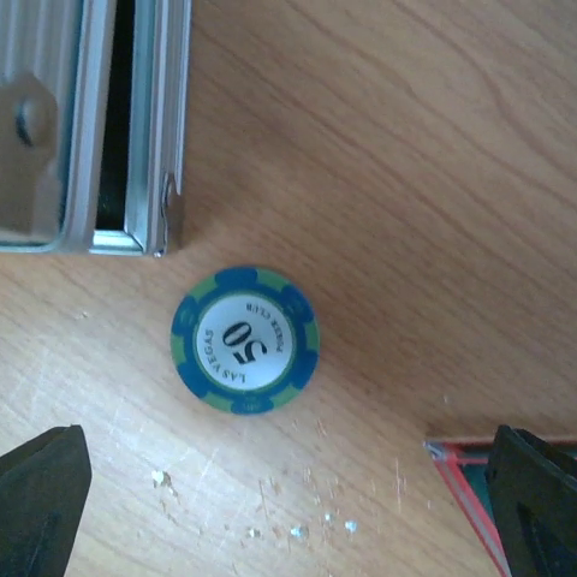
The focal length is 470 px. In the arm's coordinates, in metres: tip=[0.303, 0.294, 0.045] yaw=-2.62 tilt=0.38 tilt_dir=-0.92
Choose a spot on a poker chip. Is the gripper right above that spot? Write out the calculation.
Poker chip: pixel (245, 329)
Going straight down, the gripper lands at: (293, 405)
Error right in the image ~ -0.012 m
Error up in the image ~ 0.021 m
Image right, in the arm's axes = (cos(yaw), sin(yaw)) = (cos(-2.62), sin(-2.62)) = (-0.867, -0.498)
Image up, in the arm's axes = (-sin(yaw), cos(yaw)) = (0.498, -0.867)
Move = error right * image right + error up * image up = -0.012 * (-0.867, -0.498) + 0.021 * (0.498, -0.867) = (0.021, -0.012) m
Target = tip + move = (0.303, 0.294) + (0.021, -0.012) = (0.324, 0.282) m
Length of the move = sqrt(0.021**2 + (-0.012)**2) = 0.024 m
Lined up (within 0.02 m)? 0.024 >= 0.02, so no
